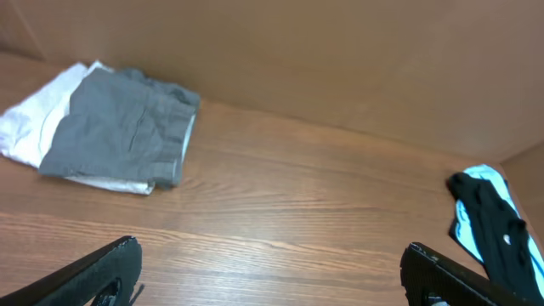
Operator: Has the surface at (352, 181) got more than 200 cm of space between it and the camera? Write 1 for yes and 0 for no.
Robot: 0
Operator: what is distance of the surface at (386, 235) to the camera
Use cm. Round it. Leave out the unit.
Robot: 72
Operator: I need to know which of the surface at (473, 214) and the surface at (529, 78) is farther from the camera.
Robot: surface at (473, 214)
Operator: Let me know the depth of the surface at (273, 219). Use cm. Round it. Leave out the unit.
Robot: 65
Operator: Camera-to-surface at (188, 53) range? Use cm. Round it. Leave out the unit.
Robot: 63
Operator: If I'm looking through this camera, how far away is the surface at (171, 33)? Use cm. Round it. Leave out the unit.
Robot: 59
